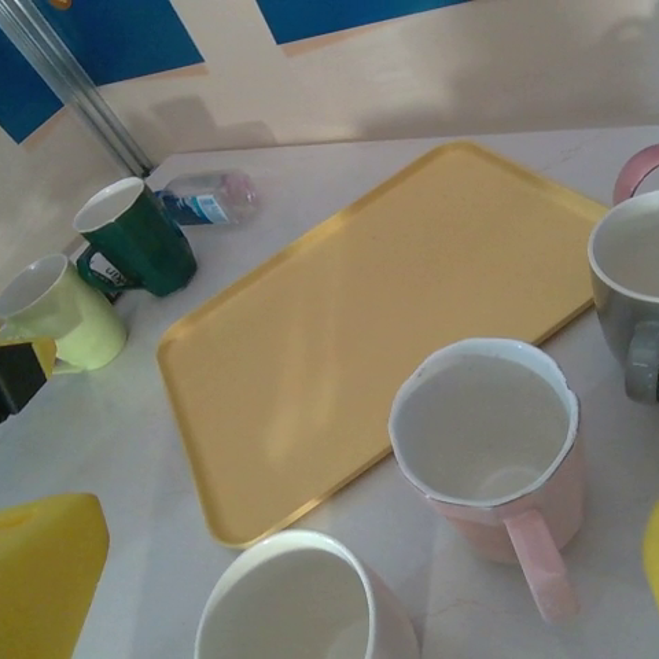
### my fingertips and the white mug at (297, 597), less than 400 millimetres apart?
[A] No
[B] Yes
B

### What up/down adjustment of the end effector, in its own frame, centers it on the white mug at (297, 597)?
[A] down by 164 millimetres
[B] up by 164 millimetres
A

